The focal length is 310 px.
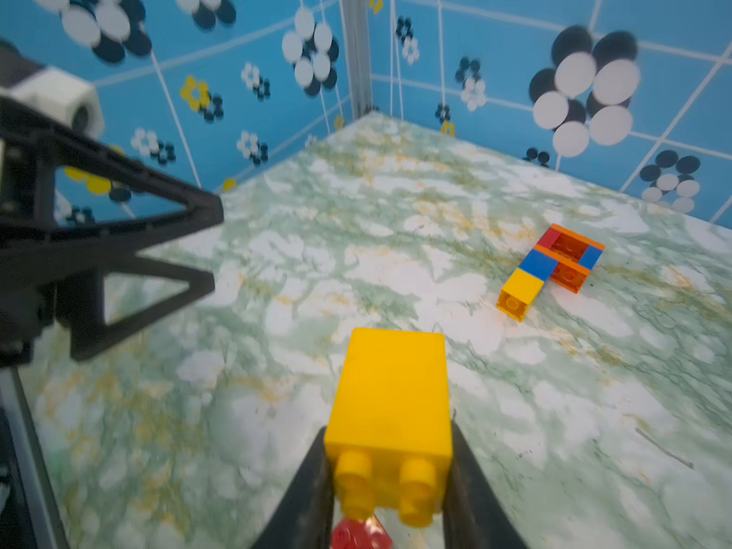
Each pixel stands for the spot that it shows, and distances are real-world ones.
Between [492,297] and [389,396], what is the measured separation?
313 mm

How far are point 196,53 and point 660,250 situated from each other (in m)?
0.713

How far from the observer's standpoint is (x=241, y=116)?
55.7cm

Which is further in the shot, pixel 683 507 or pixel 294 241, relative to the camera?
pixel 294 241

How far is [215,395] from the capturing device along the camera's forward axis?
31.2 cm

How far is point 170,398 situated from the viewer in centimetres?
31.5

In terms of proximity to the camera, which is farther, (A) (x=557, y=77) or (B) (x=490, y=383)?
(A) (x=557, y=77)

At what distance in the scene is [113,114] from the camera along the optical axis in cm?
43.4

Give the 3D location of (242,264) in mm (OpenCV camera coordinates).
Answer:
(-169, -13, 429)

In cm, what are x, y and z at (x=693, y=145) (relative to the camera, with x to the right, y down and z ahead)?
(46.9, -17.2, 41.8)

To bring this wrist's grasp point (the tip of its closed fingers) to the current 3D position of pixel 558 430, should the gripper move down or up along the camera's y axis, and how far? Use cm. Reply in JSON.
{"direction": "down", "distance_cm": 7.9}

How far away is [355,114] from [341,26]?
16.6 centimetres

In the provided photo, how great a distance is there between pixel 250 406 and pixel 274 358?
49 millimetres

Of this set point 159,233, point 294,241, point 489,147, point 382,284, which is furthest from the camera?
point 489,147

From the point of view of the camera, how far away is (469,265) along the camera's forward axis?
1.306ft

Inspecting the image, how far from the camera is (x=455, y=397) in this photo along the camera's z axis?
0.292 meters

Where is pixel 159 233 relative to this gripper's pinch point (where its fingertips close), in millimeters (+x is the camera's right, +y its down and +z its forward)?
(-96, -66, 38)

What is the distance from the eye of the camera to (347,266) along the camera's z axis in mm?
412

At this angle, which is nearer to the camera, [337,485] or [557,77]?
[337,485]

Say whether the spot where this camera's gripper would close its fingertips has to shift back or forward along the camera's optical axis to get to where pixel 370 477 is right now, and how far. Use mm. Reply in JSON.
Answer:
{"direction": "back", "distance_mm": 20}

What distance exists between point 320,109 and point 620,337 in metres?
0.647

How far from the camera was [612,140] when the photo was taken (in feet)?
1.568

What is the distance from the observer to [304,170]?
1.917 ft

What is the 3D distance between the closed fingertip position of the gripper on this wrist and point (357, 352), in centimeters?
2.8

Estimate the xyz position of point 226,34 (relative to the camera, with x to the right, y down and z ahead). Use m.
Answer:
(-0.222, -0.357, 0.487)

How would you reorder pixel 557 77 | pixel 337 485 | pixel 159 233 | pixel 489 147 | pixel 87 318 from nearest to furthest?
pixel 337 485
pixel 159 233
pixel 87 318
pixel 557 77
pixel 489 147
